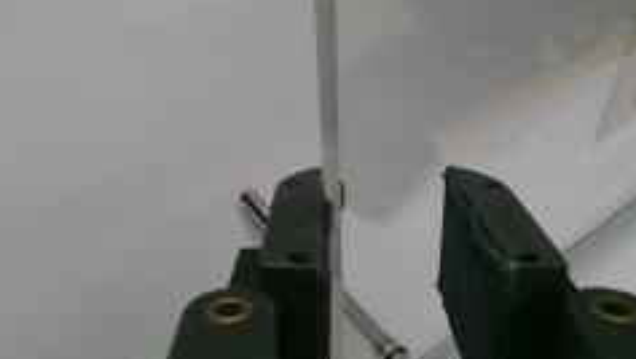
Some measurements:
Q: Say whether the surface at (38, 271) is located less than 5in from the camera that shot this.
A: no
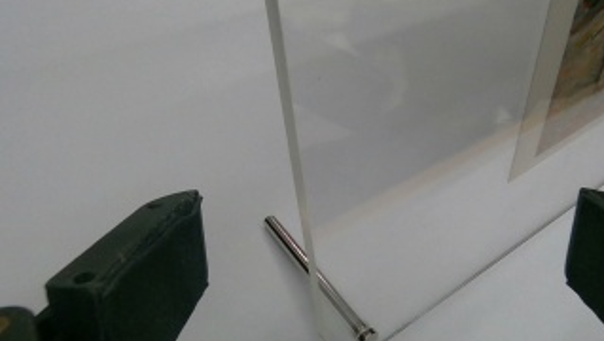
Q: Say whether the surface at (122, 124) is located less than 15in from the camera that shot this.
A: yes
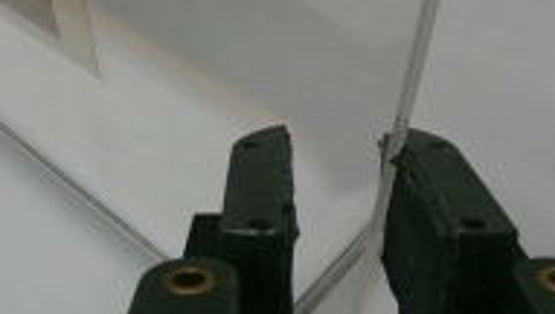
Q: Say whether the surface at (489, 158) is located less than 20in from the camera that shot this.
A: yes
